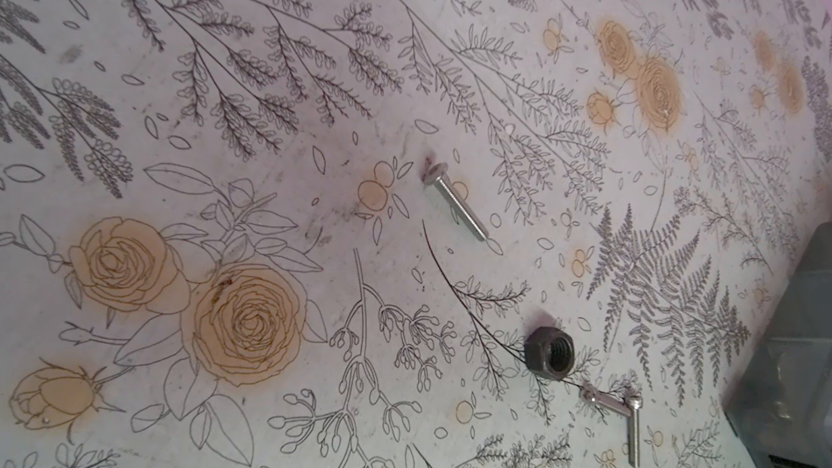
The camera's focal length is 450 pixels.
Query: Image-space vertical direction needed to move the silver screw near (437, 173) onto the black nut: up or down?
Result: Down
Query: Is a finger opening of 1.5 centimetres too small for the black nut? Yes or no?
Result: Yes
